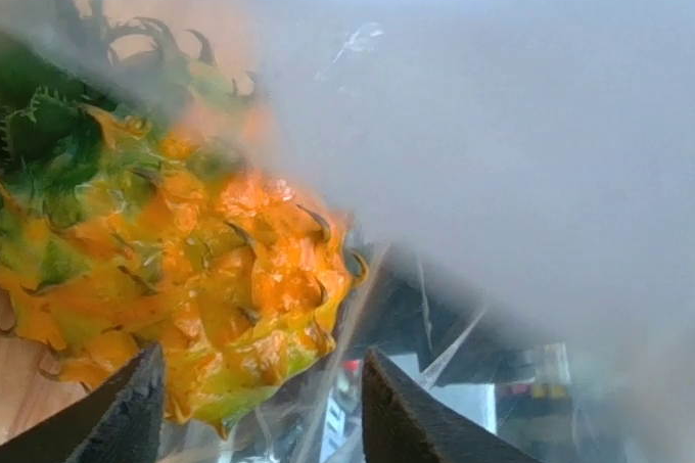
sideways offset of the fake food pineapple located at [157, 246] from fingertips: left 2.8 cm
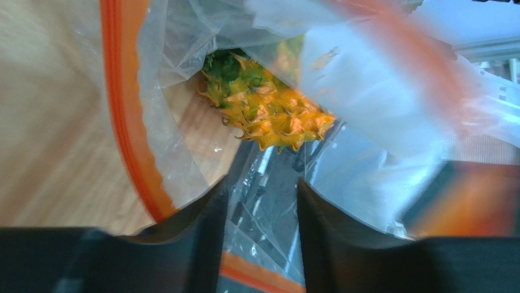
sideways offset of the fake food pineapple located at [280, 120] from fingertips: right 1.3 cm
